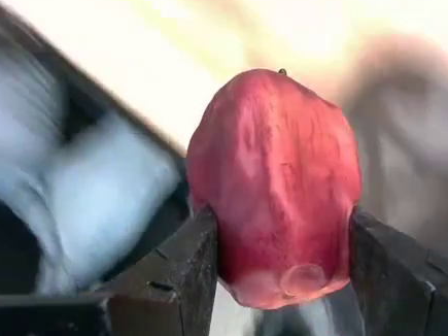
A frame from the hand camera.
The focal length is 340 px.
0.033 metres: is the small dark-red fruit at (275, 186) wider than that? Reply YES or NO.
YES.

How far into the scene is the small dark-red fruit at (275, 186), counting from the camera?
0.090 metres.

